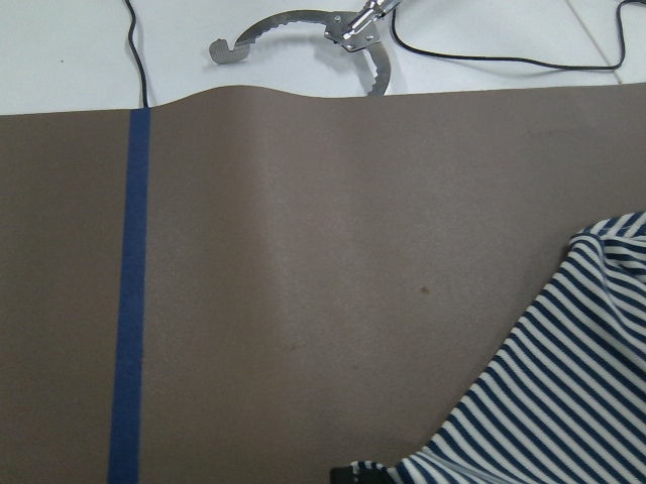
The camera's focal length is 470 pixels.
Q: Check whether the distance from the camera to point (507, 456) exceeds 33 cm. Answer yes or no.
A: no
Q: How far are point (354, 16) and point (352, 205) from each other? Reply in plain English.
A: As the crow flies, point (354, 16) to point (352, 205) is 27.3 cm.
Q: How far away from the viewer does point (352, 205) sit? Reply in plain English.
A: The picture puts point (352, 205) at a depth of 22.2 cm.
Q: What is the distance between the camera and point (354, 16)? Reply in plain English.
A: The estimated depth of point (354, 16) from the camera is 42.1 cm.
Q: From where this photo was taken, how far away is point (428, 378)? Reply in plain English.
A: Measured from the camera, point (428, 378) is 18.5 cm away.
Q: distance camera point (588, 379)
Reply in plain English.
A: From where the picture was taken, point (588, 379) is about 18.8 cm away.
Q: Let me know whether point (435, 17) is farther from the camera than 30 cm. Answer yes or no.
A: yes
